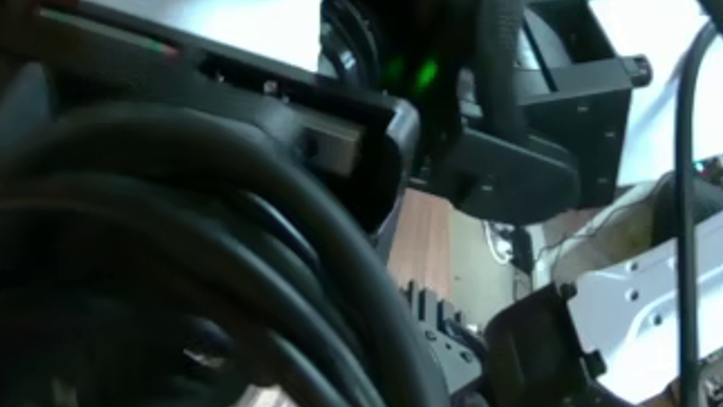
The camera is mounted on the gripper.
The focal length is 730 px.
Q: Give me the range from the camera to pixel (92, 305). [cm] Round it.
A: 10 cm
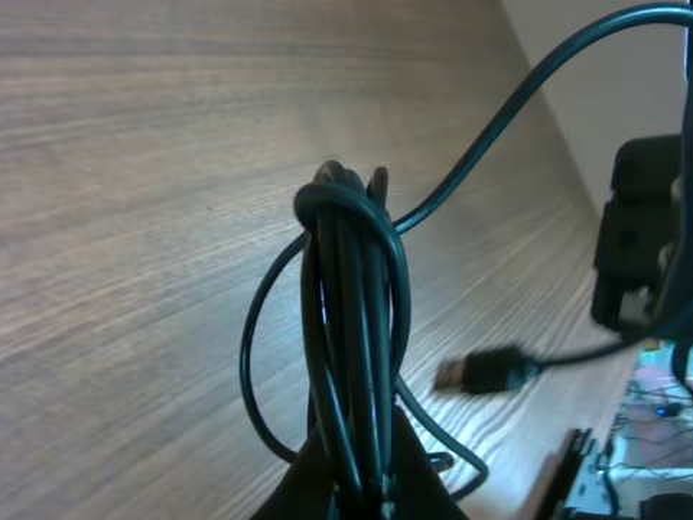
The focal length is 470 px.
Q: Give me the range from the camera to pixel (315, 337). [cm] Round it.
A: 8 cm
